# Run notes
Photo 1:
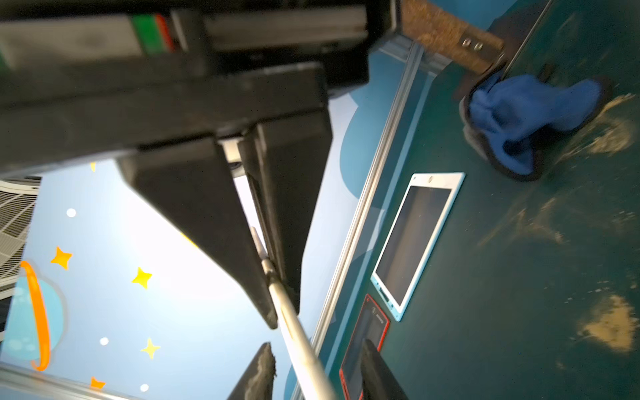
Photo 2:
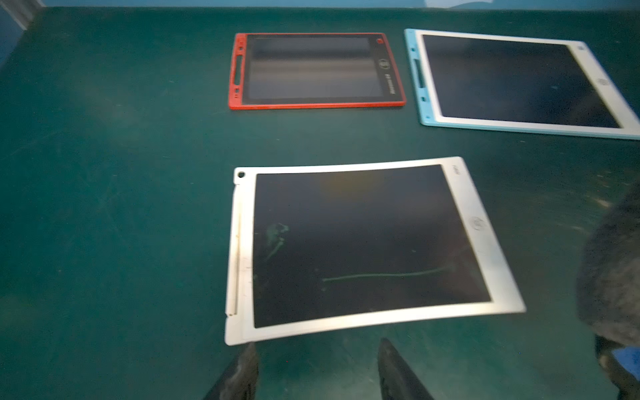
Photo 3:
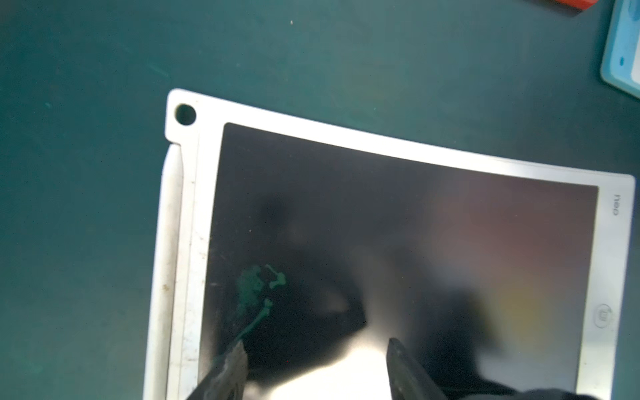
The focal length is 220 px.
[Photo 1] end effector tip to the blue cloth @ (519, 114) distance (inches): 13.1
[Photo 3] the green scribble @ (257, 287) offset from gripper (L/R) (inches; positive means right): -1.0
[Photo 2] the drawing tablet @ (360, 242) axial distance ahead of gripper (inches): 4.5
